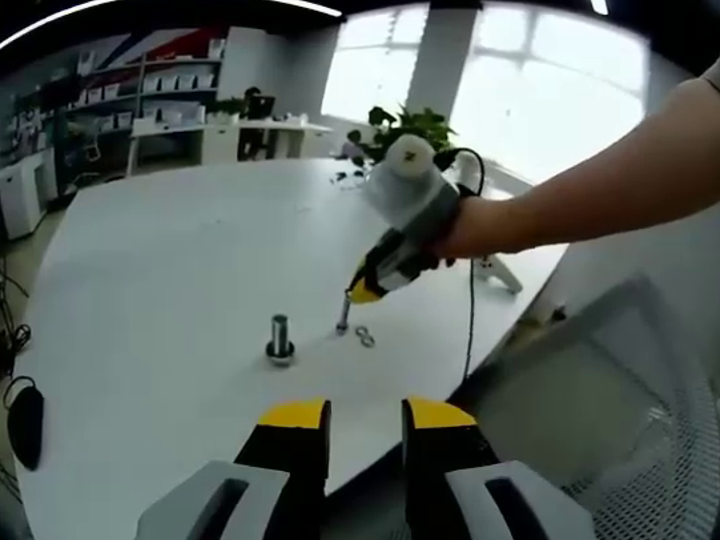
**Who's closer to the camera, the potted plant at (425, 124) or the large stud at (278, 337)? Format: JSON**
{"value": "large stud"}

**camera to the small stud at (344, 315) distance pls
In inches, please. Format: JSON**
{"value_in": 15.0}

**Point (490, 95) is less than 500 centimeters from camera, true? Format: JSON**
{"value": true}

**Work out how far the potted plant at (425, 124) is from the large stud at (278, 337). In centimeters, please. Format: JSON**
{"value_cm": 95.7}

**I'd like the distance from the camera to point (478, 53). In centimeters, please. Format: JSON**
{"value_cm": 207.1}

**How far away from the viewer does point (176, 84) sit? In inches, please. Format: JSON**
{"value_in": 133.2}

